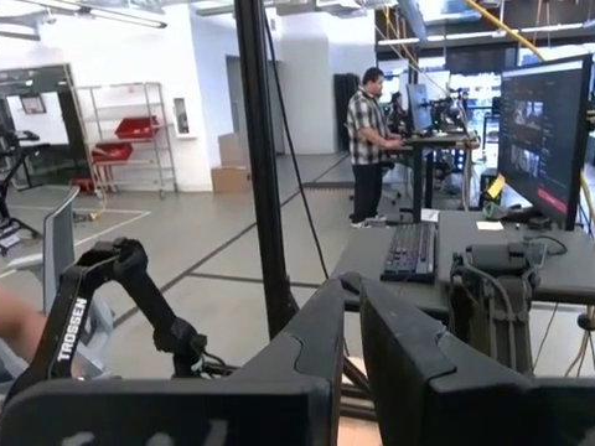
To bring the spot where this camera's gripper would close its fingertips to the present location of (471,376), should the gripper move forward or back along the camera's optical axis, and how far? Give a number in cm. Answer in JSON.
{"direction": "back", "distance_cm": 5.0}

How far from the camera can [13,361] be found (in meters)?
1.474

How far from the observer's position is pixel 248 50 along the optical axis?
2.006 feet

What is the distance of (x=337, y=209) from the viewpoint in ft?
16.224

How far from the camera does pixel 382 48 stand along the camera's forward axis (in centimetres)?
577.3

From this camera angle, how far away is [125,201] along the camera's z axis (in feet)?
19.459

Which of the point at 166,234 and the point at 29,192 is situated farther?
the point at 29,192

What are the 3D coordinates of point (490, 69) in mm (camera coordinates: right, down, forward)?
(2582, -2048, 5241)

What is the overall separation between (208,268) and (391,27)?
4.106 metres

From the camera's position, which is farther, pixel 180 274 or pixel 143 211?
pixel 143 211

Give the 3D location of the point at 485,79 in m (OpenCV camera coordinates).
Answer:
(2.418, -1.840, 5.042)

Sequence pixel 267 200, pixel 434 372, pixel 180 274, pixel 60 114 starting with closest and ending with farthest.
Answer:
1. pixel 434 372
2. pixel 267 200
3. pixel 180 274
4. pixel 60 114

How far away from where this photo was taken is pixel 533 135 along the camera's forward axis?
3.417 feet

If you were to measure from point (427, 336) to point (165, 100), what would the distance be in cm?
624.8

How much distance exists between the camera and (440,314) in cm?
103.9

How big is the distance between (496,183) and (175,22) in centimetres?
529.2

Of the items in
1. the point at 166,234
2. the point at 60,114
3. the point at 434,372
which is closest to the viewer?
the point at 434,372

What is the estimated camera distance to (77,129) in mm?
5909

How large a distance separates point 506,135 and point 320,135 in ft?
16.685

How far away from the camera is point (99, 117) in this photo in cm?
590.5

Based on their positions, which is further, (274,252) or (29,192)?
(29,192)

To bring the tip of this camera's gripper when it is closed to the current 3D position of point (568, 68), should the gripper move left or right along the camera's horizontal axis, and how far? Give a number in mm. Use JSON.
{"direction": "right", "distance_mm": 566}

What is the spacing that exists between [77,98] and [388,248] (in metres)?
5.884

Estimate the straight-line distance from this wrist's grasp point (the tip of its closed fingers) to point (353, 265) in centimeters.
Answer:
120.0

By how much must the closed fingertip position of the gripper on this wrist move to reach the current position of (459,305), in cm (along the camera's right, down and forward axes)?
(39.3, 18.9, 88.4)

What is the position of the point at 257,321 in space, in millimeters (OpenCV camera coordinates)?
(-269, 667, 2729)

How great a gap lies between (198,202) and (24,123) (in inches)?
107.99
